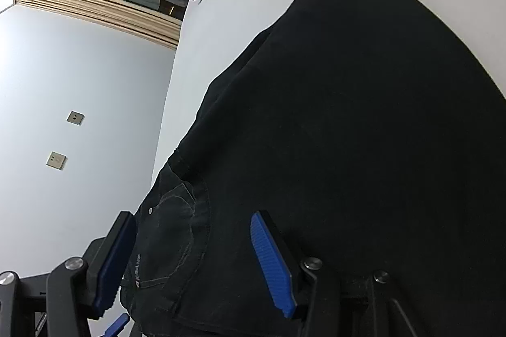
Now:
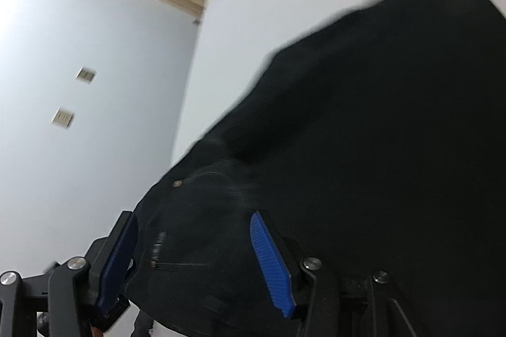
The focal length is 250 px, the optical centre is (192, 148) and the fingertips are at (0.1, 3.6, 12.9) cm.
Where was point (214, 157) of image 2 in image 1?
[173, 183]
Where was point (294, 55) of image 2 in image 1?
[223, 81]
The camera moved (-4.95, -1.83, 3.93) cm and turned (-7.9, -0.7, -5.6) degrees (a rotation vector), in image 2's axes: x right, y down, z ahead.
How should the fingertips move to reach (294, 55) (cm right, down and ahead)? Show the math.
Match in image 1: (223, 81)
Lens distortion: too large to triangulate
Estimated depth ≈ 20.3 cm
Right of the camera ≈ 9.3 cm
Down from the camera ≈ -8.5 cm
From the fingertips = (right, down, depth) - fingertips = (9.3, -8.5, 20.3) - (0.1, 3.6, 12.9) = (9.2, -12.1, 7.4) cm
Between the fingers? no
